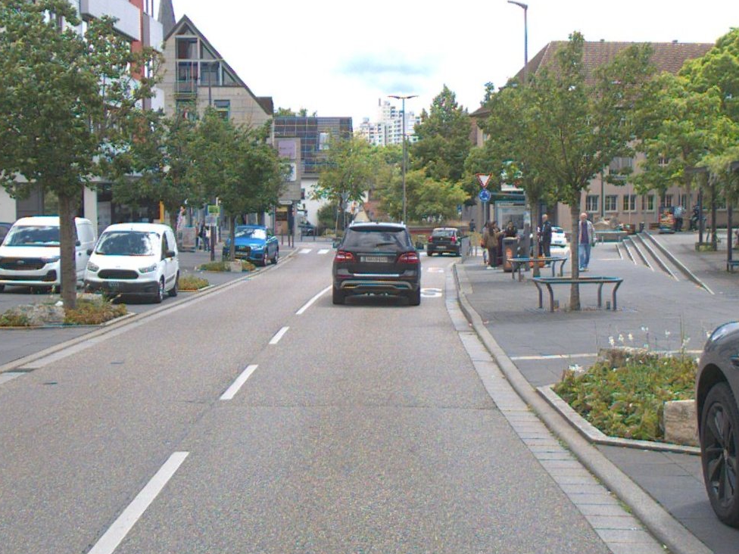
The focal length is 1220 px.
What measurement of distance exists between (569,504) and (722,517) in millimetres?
914

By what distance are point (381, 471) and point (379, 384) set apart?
4.78 m

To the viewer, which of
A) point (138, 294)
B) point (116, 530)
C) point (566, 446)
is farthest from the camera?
point (138, 294)

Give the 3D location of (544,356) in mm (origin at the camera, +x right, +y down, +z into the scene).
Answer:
(2185, 951, 15315)

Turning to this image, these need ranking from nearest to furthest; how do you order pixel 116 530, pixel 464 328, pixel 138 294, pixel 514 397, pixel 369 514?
1. pixel 116 530
2. pixel 369 514
3. pixel 514 397
4. pixel 464 328
5. pixel 138 294

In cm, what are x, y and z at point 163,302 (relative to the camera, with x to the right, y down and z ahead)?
(-465, 55, 2763)

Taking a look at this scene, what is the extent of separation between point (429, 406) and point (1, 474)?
4.38 m

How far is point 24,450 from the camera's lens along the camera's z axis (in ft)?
30.2

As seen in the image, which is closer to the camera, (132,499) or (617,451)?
(132,499)

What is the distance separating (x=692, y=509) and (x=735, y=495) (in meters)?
0.31

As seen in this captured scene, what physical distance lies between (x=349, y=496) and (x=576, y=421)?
339 centimetres

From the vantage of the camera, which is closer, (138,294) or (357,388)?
(357,388)

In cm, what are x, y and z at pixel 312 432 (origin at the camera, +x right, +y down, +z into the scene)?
(-46, 118, 974)

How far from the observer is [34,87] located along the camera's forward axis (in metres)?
20.4

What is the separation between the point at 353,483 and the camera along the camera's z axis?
25.8 ft

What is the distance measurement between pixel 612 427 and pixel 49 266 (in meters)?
22.1

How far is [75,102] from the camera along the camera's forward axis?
20229mm

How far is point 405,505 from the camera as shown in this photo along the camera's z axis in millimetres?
7258

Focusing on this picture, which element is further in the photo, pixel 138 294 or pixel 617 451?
pixel 138 294

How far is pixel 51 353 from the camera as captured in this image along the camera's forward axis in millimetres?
16757

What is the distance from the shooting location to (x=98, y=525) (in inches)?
263

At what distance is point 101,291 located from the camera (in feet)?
73.8

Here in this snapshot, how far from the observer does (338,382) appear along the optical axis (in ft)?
43.2
